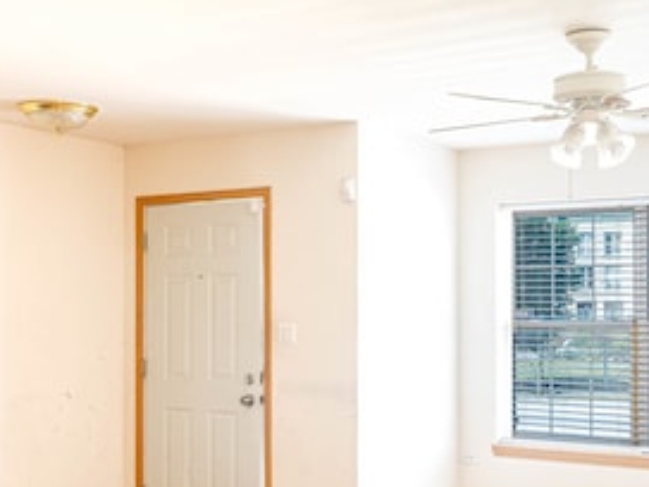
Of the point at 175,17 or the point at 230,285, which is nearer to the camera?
the point at 175,17

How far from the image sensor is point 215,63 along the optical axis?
4143 mm

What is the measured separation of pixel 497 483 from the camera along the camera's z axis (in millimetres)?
6147

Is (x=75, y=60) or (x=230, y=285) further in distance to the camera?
(x=230, y=285)

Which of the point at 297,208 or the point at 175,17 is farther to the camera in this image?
the point at 297,208

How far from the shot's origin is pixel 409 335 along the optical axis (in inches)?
231

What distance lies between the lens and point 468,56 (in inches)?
155

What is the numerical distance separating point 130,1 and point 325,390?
8.97ft

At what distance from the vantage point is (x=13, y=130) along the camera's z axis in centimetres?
576

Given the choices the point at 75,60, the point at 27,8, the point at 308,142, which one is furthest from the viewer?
the point at 308,142

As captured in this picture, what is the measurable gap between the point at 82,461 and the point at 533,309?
110 inches

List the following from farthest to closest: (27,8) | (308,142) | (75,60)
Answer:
(308,142)
(75,60)
(27,8)

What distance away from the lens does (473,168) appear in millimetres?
6342

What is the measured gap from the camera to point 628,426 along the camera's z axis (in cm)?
584

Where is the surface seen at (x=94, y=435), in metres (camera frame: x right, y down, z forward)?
(-1.32, 1.12, 6.11)

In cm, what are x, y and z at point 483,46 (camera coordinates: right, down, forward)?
(58, -72, 379)

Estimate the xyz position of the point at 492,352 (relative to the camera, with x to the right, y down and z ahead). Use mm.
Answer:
(1023, 659, 6214)

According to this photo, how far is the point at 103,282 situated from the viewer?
245 inches

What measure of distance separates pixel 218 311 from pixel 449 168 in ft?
5.42

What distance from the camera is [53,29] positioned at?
370 centimetres

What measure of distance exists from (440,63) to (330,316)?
6.09 ft

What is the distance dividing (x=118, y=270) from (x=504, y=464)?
2.59 meters

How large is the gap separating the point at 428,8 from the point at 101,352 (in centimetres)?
358
